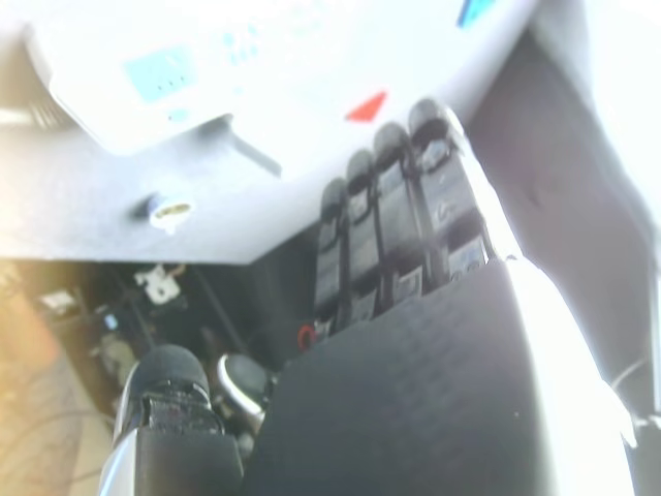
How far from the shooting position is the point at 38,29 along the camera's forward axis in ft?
0.476

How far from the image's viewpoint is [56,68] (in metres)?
0.144
